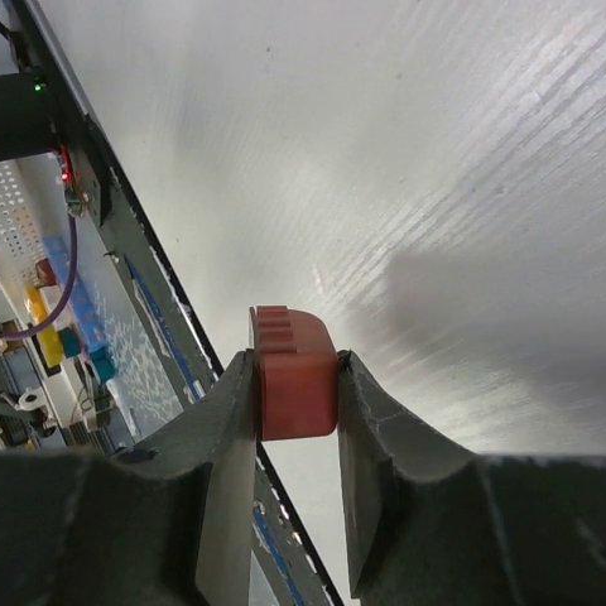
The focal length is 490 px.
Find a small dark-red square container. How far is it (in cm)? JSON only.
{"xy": [294, 378], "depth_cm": 12.6}
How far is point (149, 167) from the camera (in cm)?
29.1
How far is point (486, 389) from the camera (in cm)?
13.0
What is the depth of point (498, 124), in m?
0.101
